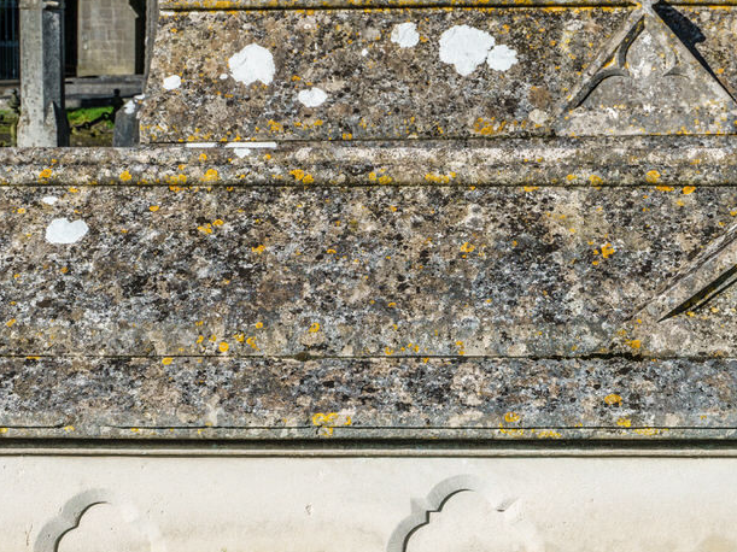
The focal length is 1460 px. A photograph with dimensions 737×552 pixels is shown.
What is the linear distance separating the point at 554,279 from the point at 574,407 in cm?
31

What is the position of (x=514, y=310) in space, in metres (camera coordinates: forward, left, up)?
(2.81, -0.28, -0.07)

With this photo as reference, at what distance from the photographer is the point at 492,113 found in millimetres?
5171

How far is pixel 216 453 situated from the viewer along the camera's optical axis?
9.21ft

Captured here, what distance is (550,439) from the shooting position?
105 inches

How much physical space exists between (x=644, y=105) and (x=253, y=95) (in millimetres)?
1391

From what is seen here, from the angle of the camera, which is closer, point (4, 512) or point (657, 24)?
point (4, 512)

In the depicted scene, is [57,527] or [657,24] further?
[657,24]

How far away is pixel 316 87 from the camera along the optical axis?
516 centimetres

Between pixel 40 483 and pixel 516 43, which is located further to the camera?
pixel 516 43

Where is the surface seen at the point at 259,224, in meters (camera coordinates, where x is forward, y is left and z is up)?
(3.00, 0.22, 0.10)

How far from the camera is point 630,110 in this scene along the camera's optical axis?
5.21 m

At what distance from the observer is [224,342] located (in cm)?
281

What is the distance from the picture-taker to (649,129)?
5201 mm

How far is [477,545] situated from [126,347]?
778 millimetres

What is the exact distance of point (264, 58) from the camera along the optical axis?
17.0 feet

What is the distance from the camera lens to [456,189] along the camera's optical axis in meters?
3.03

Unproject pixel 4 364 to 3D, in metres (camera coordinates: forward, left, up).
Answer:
(2.82, 0.69, -0.17)

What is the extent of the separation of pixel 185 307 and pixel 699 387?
995mm

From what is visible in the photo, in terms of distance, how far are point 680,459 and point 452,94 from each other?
2661 mm

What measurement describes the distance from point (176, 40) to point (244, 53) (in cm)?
25
